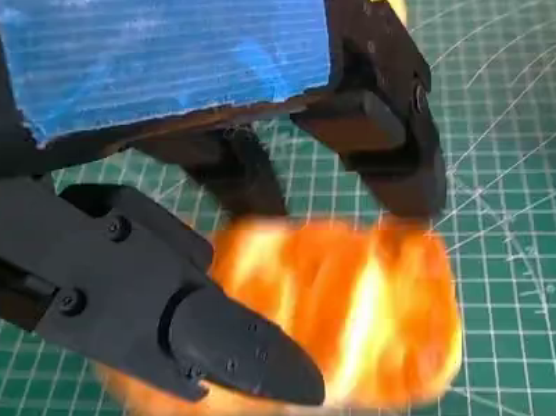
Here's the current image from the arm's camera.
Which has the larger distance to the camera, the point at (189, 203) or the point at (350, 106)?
The point at (189, 203) is further away.
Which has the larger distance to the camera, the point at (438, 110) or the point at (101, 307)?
The point at (438, 110) is further away.
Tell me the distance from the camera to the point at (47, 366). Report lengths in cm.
It's 20.5 centimetres away.
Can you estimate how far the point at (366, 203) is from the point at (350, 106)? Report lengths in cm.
It comes to 11.5 centimetres.
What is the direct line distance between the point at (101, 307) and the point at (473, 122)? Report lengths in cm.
Looks like 19.0 centimetres.
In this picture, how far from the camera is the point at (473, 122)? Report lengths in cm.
The depth is 22.8 centimetres.
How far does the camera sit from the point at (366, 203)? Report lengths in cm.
The depth is 21.7 centimetres.
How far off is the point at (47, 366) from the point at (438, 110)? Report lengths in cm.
18.6 centimetres or so.
